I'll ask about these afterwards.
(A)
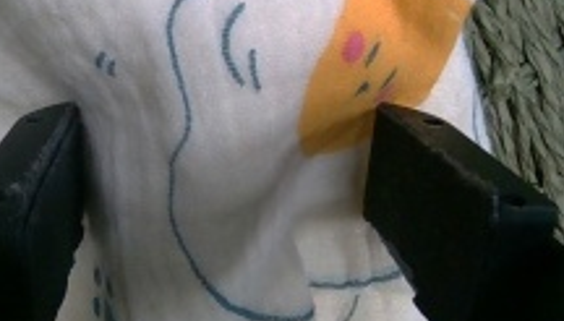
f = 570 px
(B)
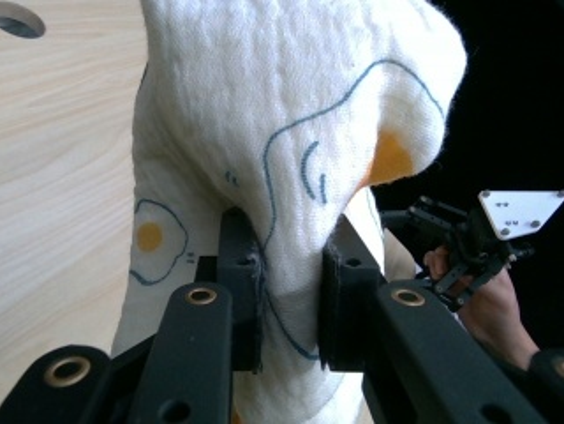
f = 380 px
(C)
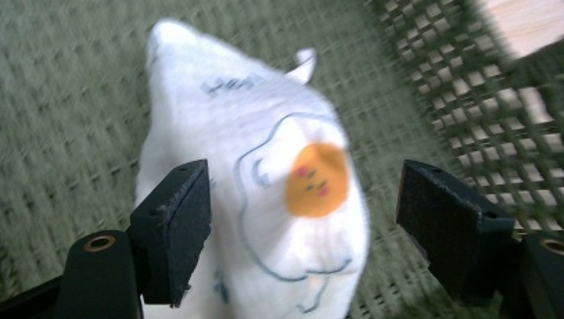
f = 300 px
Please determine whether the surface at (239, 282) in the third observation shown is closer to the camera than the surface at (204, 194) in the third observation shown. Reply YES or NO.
NO

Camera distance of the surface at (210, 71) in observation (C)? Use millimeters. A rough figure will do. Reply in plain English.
149 millimeters or so.

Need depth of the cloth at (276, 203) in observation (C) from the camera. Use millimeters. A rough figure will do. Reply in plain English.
I'd say 138 millimeters.

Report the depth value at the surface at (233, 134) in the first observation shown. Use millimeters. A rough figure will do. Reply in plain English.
It's roughly 89 millimeters from the lens.

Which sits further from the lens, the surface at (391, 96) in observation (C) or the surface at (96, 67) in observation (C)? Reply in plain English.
My answer is the surface at (391, 96) in observation (C).

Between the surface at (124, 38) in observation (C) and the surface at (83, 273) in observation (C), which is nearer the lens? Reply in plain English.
The surface at (83, 273) in observation (C) is nearer.

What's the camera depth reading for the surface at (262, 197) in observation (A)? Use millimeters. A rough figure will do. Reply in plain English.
It's 96 millimeters away.

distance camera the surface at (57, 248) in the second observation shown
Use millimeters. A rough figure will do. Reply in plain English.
262 millimeters, roughly.

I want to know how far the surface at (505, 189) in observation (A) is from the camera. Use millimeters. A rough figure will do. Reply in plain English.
It's about 76 millimeters away.

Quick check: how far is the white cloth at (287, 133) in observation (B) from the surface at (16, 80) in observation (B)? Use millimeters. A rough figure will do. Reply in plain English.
Around 341 millimeters.

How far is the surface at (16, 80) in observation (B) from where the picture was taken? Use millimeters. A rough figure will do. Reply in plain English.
Somewhere near 313 millimeters.

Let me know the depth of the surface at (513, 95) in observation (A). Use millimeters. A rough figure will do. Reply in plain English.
144 millimeters.

